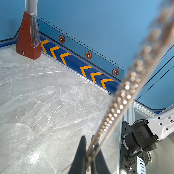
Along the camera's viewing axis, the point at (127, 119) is 20.7 inches out.
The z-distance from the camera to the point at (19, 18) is 22.1 inches.
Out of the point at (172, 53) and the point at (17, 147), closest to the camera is the point at (17, 147).
